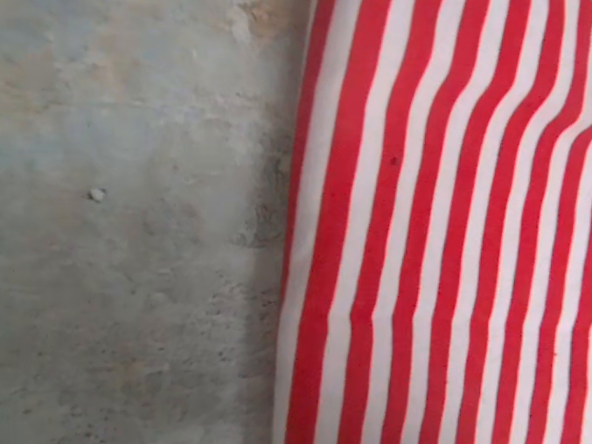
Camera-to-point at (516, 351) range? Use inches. 4.8
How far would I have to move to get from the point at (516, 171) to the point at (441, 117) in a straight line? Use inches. 0.8
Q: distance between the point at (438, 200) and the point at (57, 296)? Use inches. 2.7
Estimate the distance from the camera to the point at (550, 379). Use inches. 4.9
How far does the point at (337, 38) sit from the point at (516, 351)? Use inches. 2.8
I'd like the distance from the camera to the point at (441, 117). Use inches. 4.5
